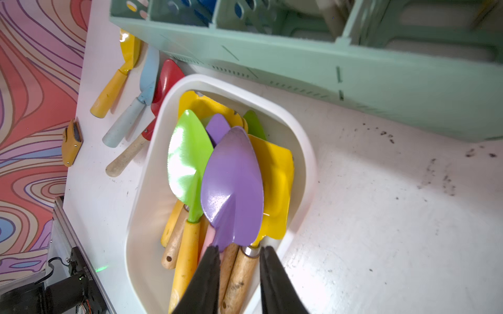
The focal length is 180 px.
Robot, how far forward along the gripper's axis is the yellow shovel at <130, 43> from your fingertips?
Answer: 29.7 cm
Which way should I jog the tool to line it up with the yellow shovel at <130, 43>, left or right?
Answer: left
How far should the fingers shift up or down, in the wrist frame, to be in line with the yellow shovel at <130, 43>?
Answer: 11.7 cm up
